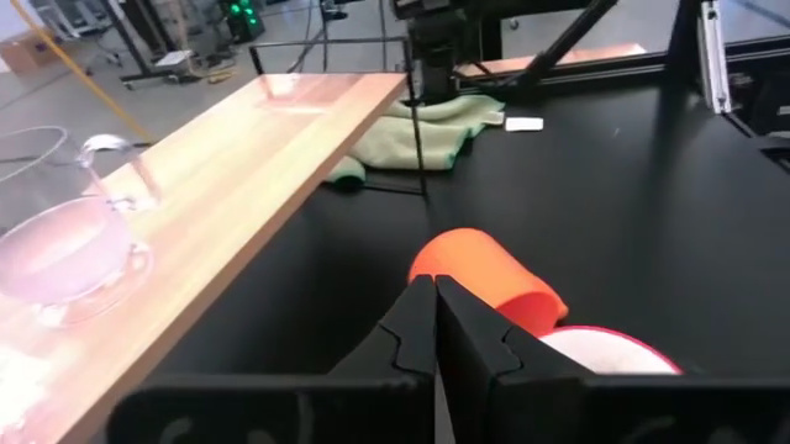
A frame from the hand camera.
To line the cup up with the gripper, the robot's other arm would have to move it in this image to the right.
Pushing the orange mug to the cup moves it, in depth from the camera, closer
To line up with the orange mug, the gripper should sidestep right.
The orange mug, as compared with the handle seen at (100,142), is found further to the right in the image.
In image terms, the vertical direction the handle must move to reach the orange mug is down.
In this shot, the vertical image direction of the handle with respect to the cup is up.
